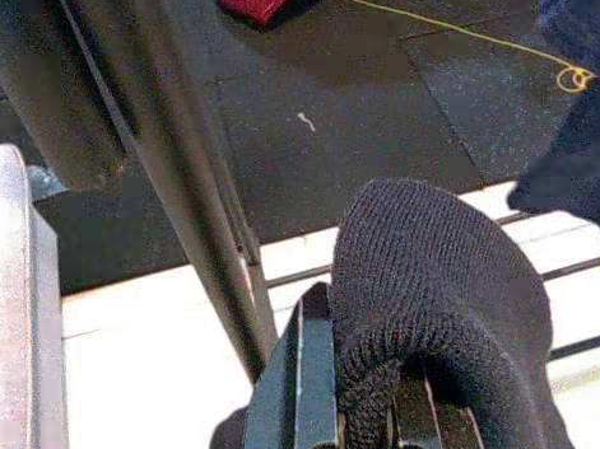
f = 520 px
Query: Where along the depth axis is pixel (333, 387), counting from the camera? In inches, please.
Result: 2.8 inches, roughly.
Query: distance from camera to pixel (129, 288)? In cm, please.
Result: Looks like 96.1 centimetres.
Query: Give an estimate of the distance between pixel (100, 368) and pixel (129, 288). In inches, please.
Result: Roughly 5.8 inches in a straight line.
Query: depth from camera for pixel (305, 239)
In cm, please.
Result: It's 98.0 centimetres away.
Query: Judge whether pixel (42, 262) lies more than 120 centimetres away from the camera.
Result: No
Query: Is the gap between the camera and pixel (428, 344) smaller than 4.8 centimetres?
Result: No
